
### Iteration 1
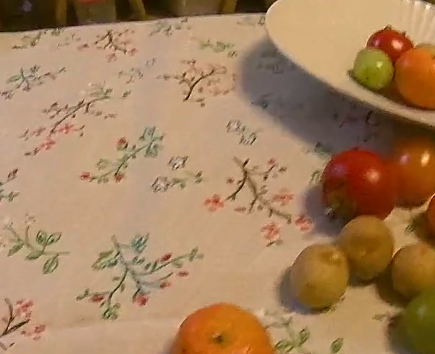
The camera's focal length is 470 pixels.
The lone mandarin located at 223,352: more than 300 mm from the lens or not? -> No

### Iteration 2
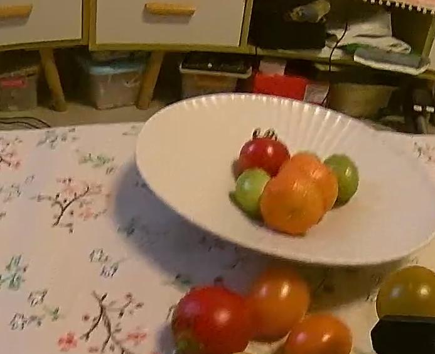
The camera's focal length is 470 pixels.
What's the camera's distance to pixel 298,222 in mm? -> 267
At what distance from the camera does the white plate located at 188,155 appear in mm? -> 328
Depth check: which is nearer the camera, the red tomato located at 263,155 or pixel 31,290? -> pixel 31,290

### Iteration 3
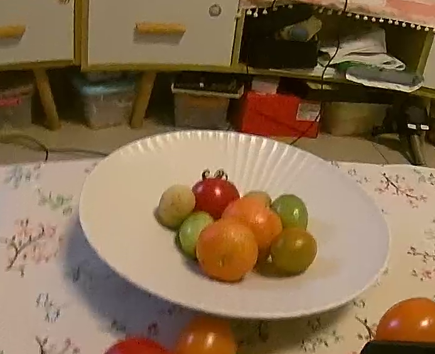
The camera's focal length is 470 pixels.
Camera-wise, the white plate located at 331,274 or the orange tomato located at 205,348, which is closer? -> orange tomato
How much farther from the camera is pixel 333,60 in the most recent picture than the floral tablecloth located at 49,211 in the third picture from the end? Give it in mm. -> 964

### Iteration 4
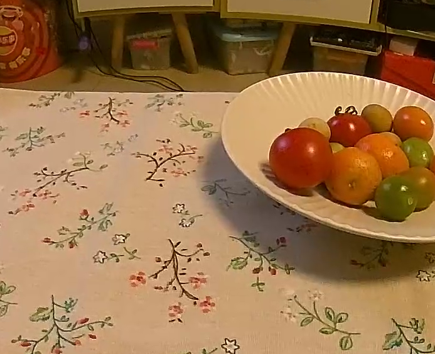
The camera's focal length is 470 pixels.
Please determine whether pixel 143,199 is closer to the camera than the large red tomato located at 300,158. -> No
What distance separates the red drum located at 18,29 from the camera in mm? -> 1233
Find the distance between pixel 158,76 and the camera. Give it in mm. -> 1263
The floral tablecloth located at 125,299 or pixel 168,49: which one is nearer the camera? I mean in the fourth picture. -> floral tablecloth located at 125,299
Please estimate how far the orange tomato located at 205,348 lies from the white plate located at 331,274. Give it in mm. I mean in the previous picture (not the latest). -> 97
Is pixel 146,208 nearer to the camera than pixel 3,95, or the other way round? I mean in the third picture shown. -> pixel 146,208
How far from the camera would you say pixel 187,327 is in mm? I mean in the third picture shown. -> 237
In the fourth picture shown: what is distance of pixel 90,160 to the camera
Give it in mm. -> 364
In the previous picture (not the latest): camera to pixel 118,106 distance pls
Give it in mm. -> 1217
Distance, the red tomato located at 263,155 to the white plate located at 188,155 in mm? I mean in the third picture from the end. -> 52
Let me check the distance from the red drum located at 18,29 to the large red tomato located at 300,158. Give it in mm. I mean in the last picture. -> 1223
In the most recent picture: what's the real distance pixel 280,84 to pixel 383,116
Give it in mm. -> 86
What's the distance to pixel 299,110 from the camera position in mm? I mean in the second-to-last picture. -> 1257
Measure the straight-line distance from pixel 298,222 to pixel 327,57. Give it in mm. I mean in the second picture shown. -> 1013
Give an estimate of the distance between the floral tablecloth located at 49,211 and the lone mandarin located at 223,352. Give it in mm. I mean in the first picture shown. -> 129
